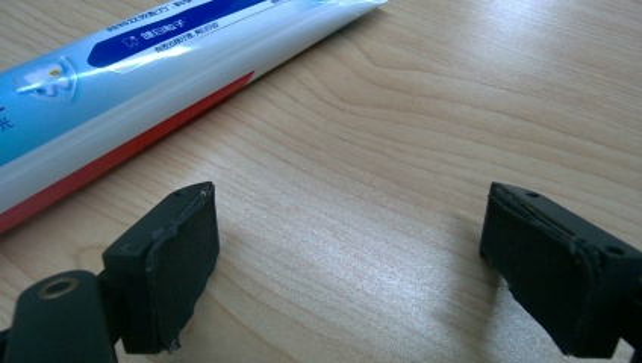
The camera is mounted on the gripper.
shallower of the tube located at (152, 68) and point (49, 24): tube located at (152, 68)
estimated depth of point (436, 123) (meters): 0.126
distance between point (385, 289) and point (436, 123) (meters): 0.067
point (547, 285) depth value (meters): 0.066
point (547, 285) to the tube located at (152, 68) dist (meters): 0.120
